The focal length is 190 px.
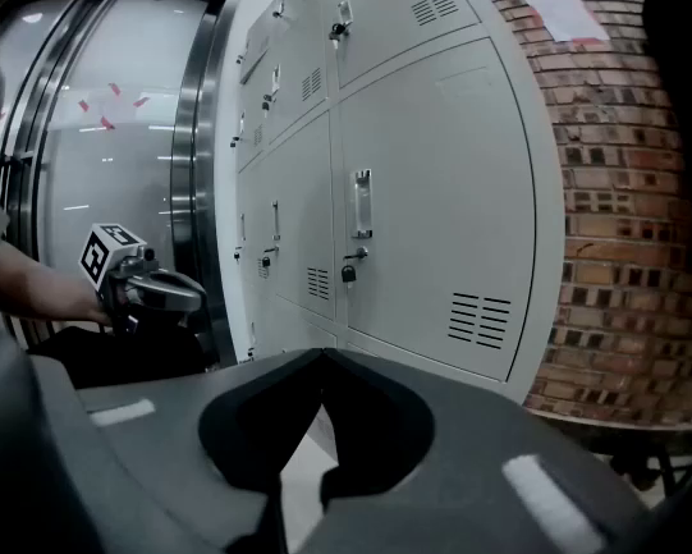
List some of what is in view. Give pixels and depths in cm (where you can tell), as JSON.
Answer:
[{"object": "padlock", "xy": [351, 273], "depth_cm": 30.0}, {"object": "brick wall", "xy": [635, 193]}, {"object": "glass door", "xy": [86, 132]}]

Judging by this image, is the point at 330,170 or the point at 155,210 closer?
the point at 330,170

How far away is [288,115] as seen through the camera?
1.243ft

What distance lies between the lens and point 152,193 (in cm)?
59.0

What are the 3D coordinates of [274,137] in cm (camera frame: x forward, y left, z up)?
(43.6, 19.3, 38.7)

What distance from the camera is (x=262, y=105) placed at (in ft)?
1.295

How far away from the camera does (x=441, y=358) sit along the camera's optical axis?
0.246m

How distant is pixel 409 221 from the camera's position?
0.810 feet

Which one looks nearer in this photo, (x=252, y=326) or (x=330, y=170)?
(x=330, y=170)

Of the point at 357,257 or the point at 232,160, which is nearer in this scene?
the point at 357,257

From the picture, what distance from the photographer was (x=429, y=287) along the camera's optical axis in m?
0.245

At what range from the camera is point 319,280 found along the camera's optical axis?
39.5 cm

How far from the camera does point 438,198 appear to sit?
0.709 feet

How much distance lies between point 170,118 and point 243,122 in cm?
45.7

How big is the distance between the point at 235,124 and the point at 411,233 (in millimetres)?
914

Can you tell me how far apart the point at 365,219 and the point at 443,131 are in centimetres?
16.4

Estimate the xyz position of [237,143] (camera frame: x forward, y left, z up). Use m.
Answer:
(0.634, 0.453, 0.563)

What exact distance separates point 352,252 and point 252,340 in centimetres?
71.4
